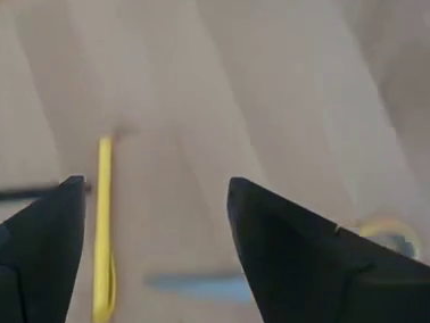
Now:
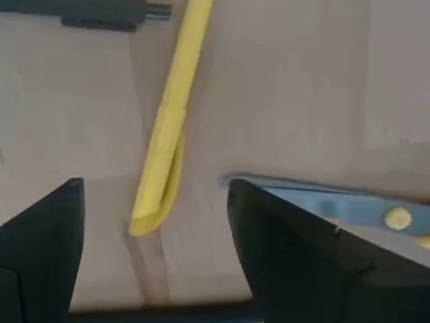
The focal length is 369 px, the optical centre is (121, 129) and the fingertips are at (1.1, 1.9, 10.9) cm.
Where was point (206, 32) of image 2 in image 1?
[111, 194]
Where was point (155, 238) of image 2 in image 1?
out of view
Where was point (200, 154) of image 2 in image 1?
[127, 265]
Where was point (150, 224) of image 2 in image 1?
[104, 315]
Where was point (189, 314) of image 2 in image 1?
out of view
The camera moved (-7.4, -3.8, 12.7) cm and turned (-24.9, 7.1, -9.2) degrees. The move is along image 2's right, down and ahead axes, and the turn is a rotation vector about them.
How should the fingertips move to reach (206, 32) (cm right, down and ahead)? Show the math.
Match in image 1: (111, 194)
Lens distortion: small
With the camera's turn undone = (111, 194) rotated by (24.9, -7.1, 9.2) degrees = (66, 25)
Parallax in x = 66 − 206 = -140 px
Pixels from centre = 66 − 121 = -55 px
Depth = (focal length × move right − pixels from centre × move ahead) ÷ parallax = (369 × (-7.4) − (-55) × 12.7) ÷ (-140) = (-2730.6 − (-698.5)) ÷ (-140) = -2032.1 ÷ (-140) = 14.5 cm
Right of the camera = (x − centre x) × depth ÷ focal length = (206 − 121) × 14.5 ÷ 369 = 3.3 cm
Down from the camera = (y − centre y) × depth ÷ focal length = (32 − 129) × 14.5 ÷ 369 = -3.8 cm
Offset = (right, down, depth) − fingertips = (3.3, -3.8, 14.5) − (1.1, 1.9, 10.9) = (2.2, -5.7, 3.6) cm
Would the fingertips close on that exact spot? no
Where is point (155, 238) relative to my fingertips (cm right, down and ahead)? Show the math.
Match in image 1: out of view, so can't triangulate
Depth by eye ≈ 18.2 cm
Right of the camera = (x − centre x) × depth ÷ focal length = (155 − 121) × 18.2 ÷ 369 = 1.7 cm
Down from the camera = (y − centre y) × depth ÷ focal length = (238 − 129) × 18.2 ÷ 369 = 5.4 cm
Offset = (right, down, depth) − fingertips = (1.7, 5.4, 18.2) − (1.1, 1.9, 10.9) = (0.6, 3.5, 7.3) cm
Would the fingertips close on that exact spot? no
